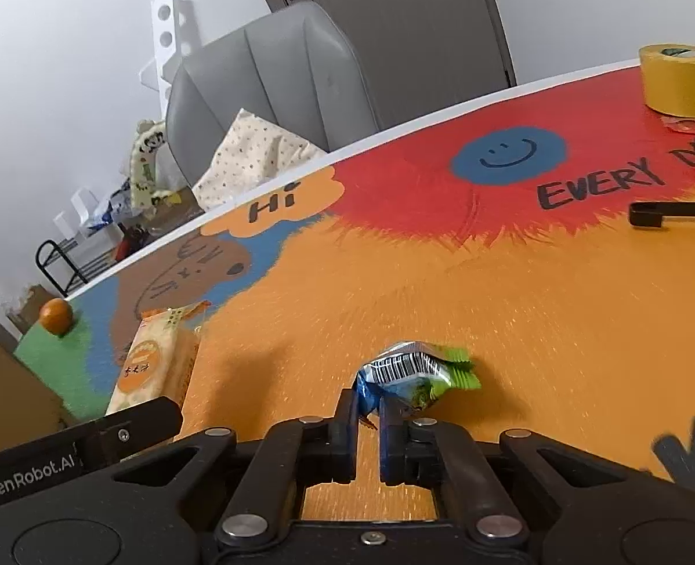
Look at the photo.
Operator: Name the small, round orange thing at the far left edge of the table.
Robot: An orange or similar citrus fruit.
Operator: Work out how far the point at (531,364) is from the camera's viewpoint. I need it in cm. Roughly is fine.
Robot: 18
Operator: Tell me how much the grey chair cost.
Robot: I can't tell what the chair cost from a photo.
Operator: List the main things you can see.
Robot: I can see a black gripper, a shiny blue and green wrapper, a packaged snack, a round orange fruit, a roll of yellow tape, a painted table, a grey chair and a spotted cloth.
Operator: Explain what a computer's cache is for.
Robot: A cache keeps frequently used data close at hand so the computer can get to it faster.
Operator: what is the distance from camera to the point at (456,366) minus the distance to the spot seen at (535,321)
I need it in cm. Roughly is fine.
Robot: -4
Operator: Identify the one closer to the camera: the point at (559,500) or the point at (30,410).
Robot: point at (559,500)
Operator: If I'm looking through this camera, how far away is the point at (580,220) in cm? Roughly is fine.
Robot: 23
